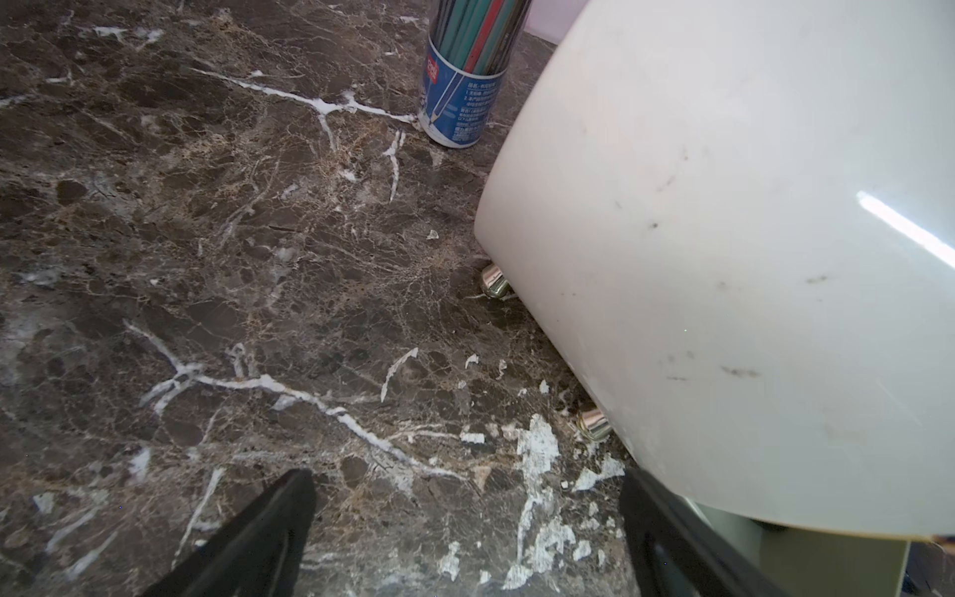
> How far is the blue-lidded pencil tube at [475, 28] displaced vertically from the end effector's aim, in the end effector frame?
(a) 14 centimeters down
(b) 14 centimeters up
b
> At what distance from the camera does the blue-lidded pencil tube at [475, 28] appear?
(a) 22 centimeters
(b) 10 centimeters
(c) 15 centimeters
a
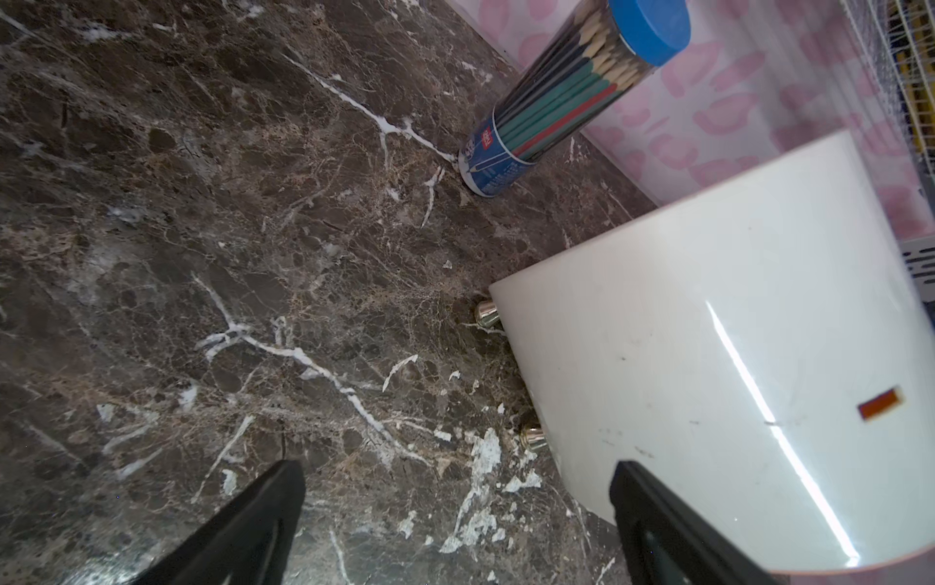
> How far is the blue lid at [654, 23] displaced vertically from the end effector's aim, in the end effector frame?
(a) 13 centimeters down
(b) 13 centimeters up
b
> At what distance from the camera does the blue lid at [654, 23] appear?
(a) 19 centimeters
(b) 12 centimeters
a
